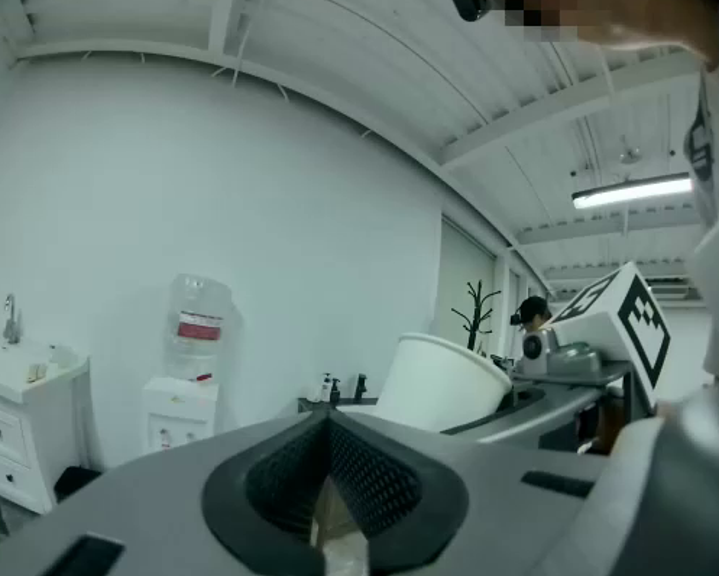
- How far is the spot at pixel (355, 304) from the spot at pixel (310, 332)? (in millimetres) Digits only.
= 343
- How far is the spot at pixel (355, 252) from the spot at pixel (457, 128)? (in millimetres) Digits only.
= 1346
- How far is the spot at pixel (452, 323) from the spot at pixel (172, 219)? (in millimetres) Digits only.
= 2357
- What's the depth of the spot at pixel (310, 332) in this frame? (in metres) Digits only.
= 1.198
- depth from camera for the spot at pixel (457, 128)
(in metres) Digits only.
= 1.529
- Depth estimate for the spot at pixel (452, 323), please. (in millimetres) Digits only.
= 2130
